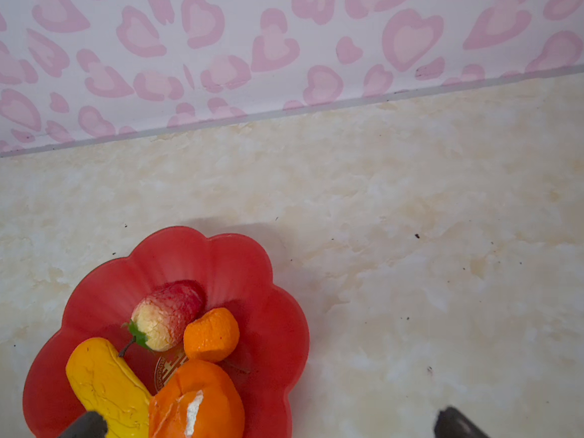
Of the two upright gridlines in a rule-of-thirds overlay, which one, left or right, is closer to the small orange at x=197, y=418?
(A) right
(B) left
Answer:
B
If the gripper must move toward the small orange at x=197, y=418, should it shift right or left in the camera image?
(A) left
(B) right
Answer:
A
Using the usual image convention with the origin at the top-left corner, which has a smaller row index: the strawberry at x=170, y=307 or the small orange at x=197, y=418?
(A) the strawberry
(B) the small orange
Answer:
A
